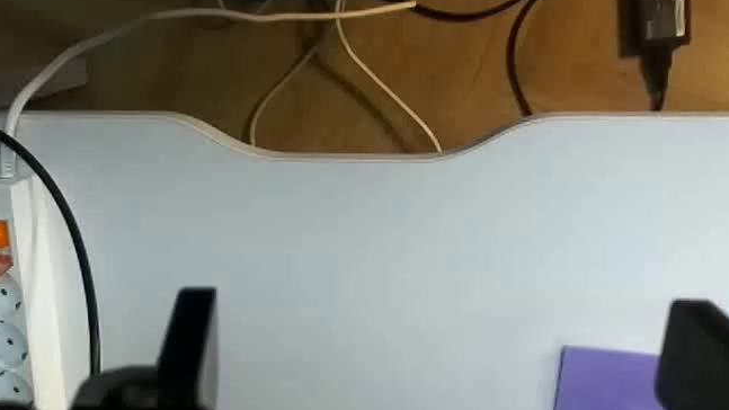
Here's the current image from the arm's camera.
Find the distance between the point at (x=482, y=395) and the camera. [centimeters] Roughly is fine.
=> 60
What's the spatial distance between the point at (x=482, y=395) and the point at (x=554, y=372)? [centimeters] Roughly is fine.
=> 5
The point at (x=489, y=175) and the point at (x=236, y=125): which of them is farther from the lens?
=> point at (x=236, y=125)
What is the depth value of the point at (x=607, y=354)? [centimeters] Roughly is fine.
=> 58
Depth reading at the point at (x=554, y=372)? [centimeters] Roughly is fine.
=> 59
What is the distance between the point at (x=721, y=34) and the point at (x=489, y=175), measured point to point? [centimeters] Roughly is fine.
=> 80
